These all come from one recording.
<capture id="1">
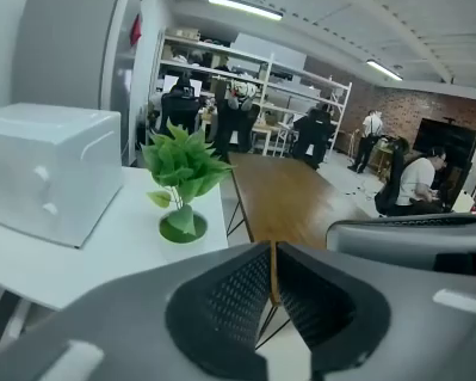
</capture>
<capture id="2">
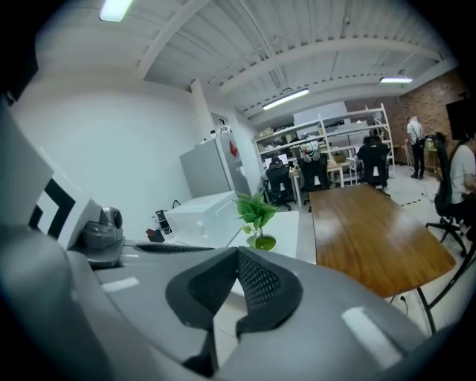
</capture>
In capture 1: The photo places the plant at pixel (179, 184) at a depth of 0.329 meters.
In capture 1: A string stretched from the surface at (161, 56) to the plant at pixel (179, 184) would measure 3.242 meters.
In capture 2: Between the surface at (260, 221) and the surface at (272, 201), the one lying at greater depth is the surface at (272, 201).
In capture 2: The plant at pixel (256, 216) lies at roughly 0.354 meters from the camera.
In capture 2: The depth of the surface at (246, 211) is 0.363 meters.
